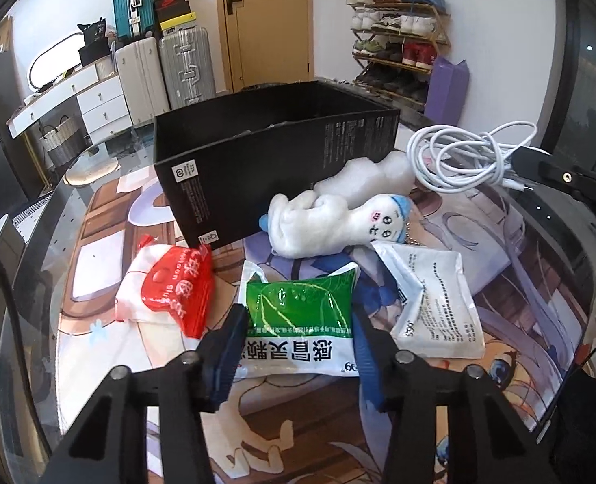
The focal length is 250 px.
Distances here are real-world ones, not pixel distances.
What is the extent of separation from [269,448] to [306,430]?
0.020 metres

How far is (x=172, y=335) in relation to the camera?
12.4 centimetres

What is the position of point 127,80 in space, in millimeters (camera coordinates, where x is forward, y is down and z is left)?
(1113, -1084, 1138)

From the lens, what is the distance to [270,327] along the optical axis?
11.0cm

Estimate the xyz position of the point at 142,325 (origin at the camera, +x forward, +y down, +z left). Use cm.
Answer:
(12.7, 5.1, 9.6)

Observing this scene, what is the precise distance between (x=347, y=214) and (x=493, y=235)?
149mm

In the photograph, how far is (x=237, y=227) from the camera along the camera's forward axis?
16.4 cm

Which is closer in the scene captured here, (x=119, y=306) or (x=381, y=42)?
(x=119, y=306)

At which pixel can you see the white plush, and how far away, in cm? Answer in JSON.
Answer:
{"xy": [332, 223], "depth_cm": 14.3}

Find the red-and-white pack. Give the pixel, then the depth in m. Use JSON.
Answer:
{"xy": [166, 290], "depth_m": 0.115}

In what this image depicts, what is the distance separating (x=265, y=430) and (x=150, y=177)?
0.885 ft

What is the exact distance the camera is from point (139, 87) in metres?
1.196

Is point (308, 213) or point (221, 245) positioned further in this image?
point (221, 245)

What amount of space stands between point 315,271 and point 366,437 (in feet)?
0.333

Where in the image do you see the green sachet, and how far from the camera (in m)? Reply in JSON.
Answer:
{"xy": [300, 324], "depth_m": 0.111}

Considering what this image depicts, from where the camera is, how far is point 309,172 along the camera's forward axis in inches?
6.46

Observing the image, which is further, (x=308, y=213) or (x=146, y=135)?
(x=146, y=135)

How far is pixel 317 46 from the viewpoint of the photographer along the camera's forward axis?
1.959m

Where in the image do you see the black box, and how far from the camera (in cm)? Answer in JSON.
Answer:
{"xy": [276, 158], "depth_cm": 14.3}

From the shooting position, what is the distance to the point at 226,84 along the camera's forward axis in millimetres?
1929

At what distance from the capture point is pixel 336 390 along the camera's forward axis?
0.105 meters
